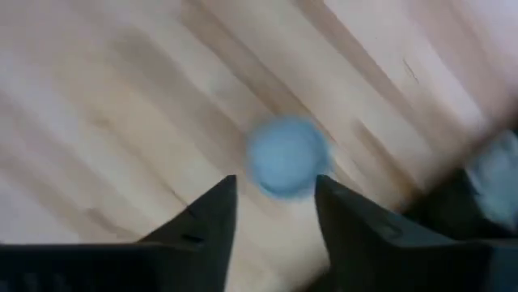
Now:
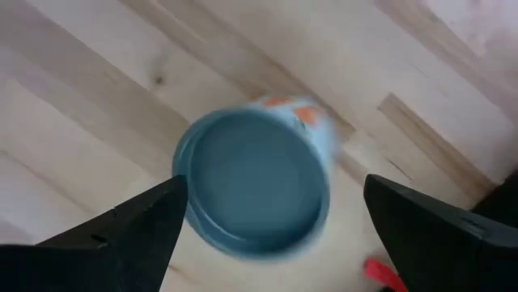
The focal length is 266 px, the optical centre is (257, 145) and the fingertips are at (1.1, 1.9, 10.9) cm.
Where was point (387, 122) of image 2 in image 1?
[355, 138]
